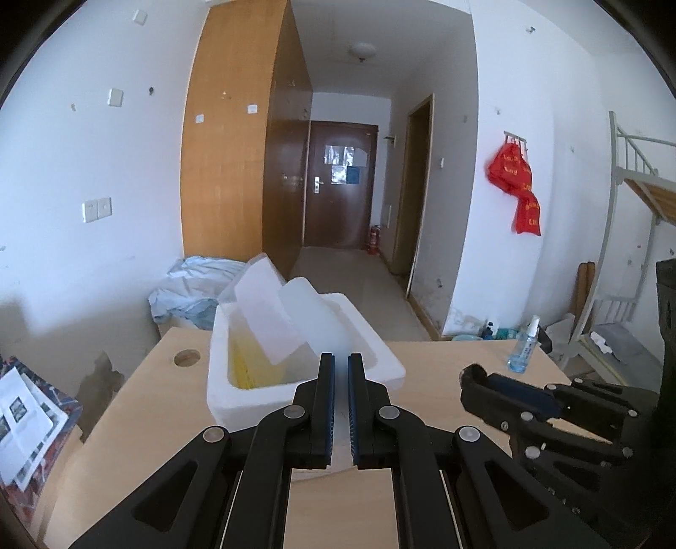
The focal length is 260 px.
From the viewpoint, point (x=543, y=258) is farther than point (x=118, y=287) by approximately 61 cm.
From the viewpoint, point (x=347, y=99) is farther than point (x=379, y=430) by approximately 309 cm.
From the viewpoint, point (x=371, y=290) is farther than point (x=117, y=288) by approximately 180 cm.
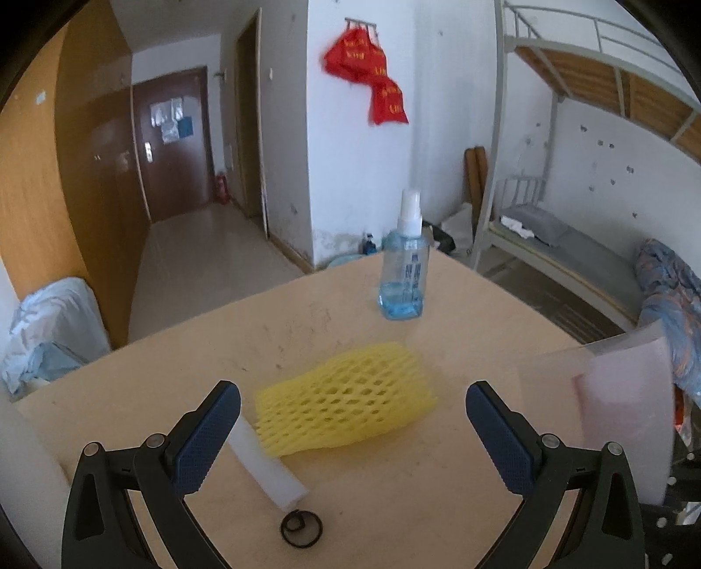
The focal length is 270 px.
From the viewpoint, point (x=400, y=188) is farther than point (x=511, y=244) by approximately 48 cm.
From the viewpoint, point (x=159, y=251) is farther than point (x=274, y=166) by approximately 56 cm.
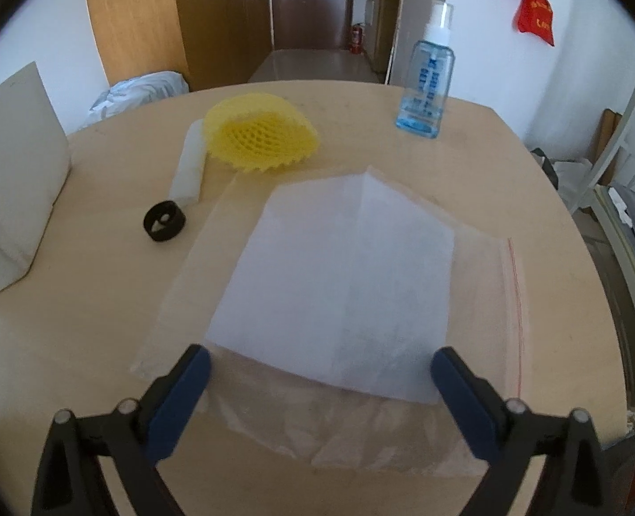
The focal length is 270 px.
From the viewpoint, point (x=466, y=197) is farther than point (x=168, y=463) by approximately 9 cm.
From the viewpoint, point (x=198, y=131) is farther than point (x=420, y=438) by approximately 12 cm.
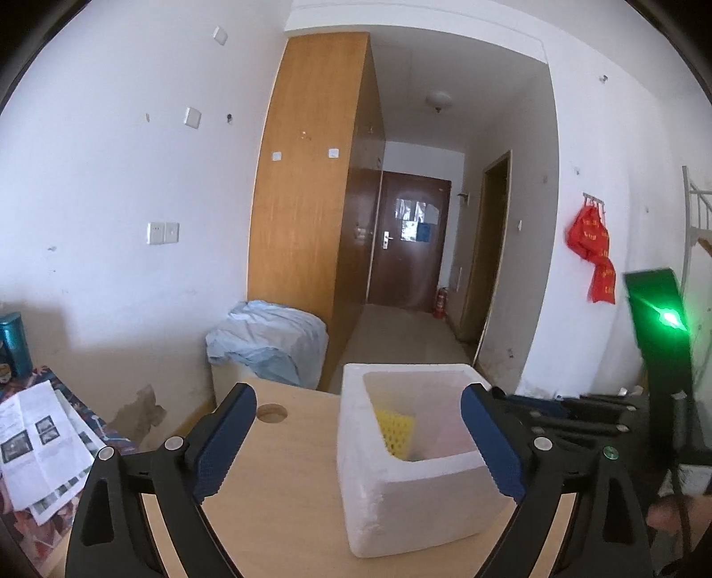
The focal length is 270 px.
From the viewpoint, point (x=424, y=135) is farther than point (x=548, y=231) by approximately 176 cm.
